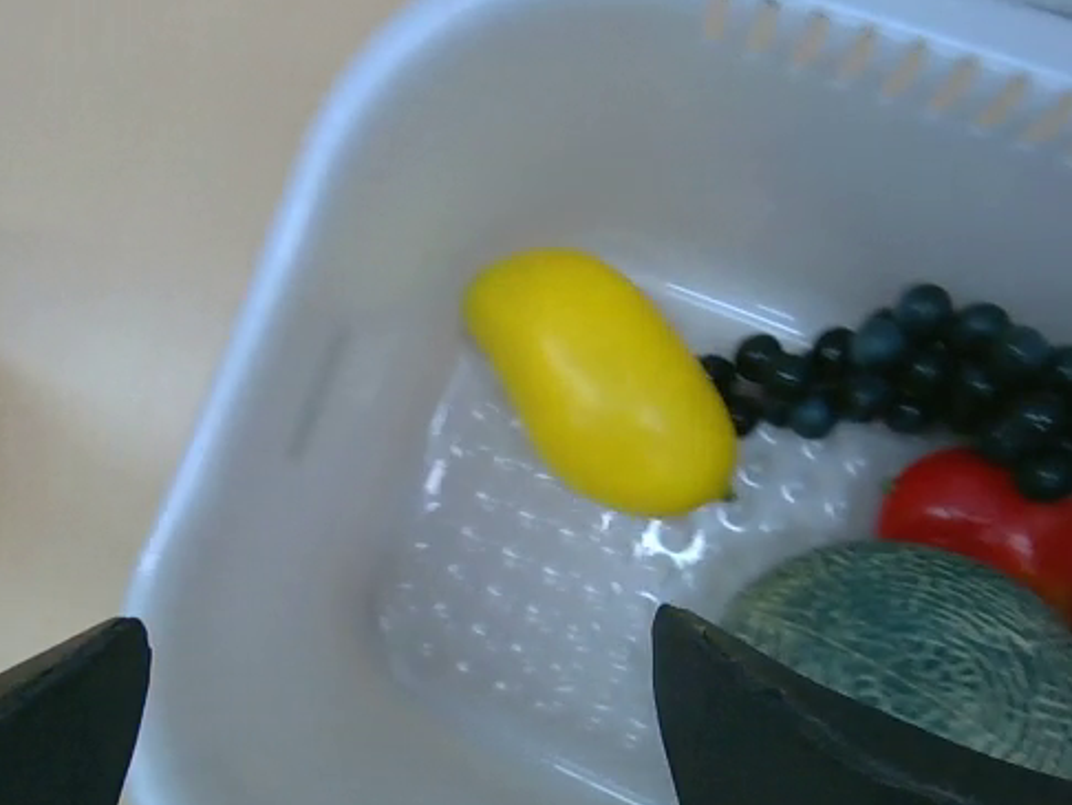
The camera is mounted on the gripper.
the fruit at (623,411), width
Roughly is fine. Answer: Approximately 6 centimetres.
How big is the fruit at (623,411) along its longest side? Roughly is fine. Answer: Approximately 11 centimetres.
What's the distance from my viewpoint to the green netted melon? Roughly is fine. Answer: Roughly 24 centimetres.
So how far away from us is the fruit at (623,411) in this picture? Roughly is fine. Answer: That's 30 centimetres.
